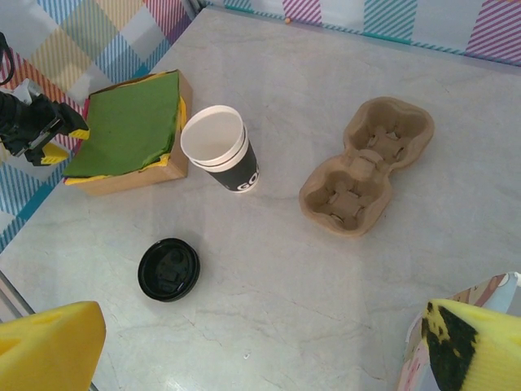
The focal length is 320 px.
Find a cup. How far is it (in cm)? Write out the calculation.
Location: (216, 144)
Opposite edges: (201, 110), (239, 192)
Apparent span = √((239 - 201)² + (192 - 110)²) = 90 px
Physical span ≈ 13.5 cm
Depth = focal length · physical span / apparent span = 320 · 13.5 / 90 = 48.0 cm
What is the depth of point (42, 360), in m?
0.069
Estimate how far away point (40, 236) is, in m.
0.602
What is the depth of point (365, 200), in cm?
44.0
